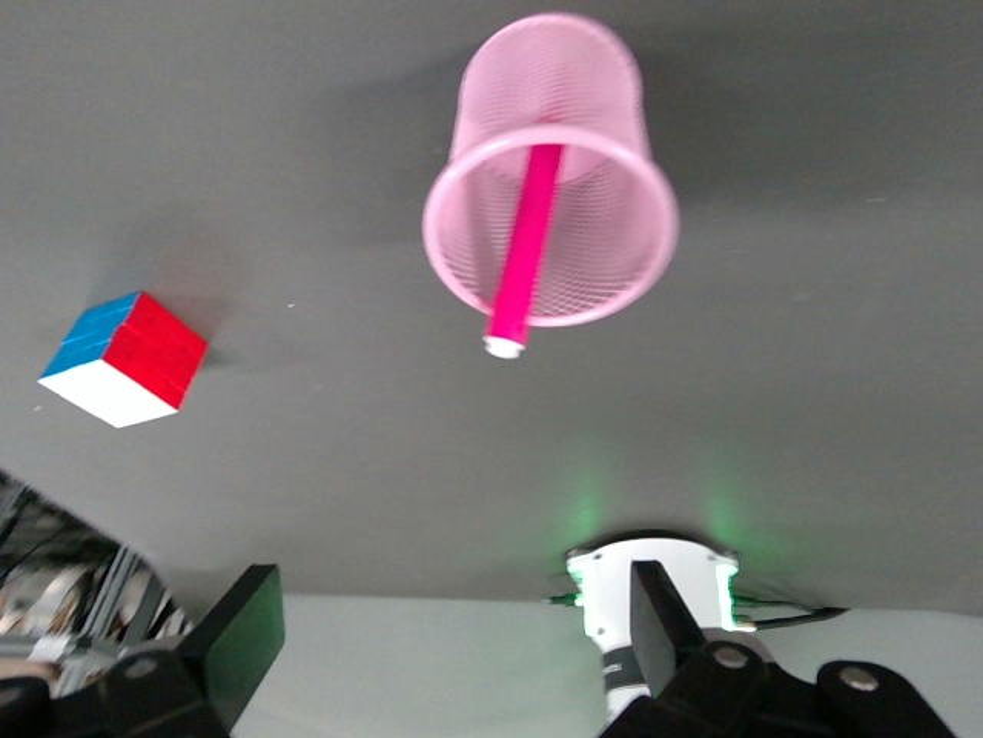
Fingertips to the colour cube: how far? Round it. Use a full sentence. Right now, the colour cube is 31 cm from the gripper tips.
